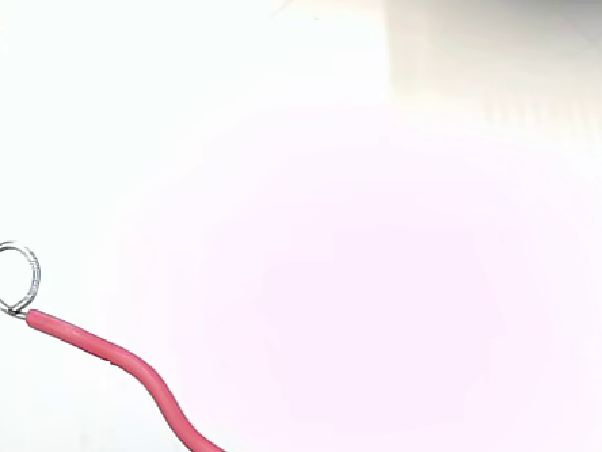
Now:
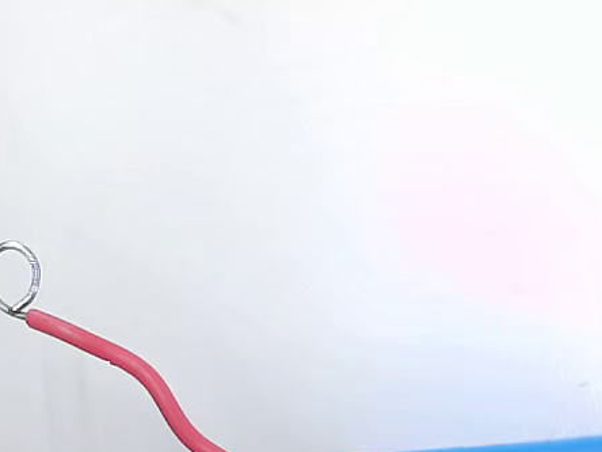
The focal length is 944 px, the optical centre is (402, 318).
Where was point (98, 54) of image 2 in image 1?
out of view
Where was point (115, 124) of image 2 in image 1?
out of view
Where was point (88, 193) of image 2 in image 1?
out of view
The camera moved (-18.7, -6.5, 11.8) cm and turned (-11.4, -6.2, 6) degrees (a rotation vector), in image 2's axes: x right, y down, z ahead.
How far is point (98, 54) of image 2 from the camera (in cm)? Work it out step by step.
Match in image 1: out of view, so can't triangulate
Depth: about 17.8 cm
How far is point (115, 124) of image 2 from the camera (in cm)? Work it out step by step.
Match in image 1: out of view, so can't triangulate
Depth: about 17.4 cm
